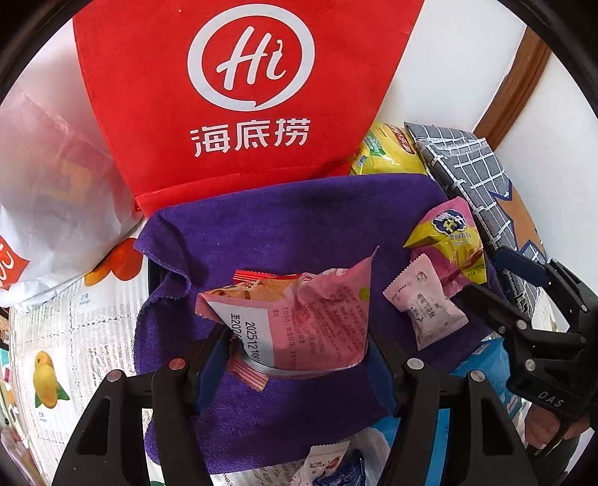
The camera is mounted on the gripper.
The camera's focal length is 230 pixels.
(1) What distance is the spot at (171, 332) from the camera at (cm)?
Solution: ~14.0 cm
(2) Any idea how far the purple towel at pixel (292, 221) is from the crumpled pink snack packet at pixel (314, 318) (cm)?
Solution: ~14.4 cm
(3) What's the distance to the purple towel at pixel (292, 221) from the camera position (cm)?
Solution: ~22.2 cm
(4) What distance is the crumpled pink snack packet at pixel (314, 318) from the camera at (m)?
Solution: ~0.092 m
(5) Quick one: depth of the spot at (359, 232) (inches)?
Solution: ~9.0 in
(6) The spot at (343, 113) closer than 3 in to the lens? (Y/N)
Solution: N
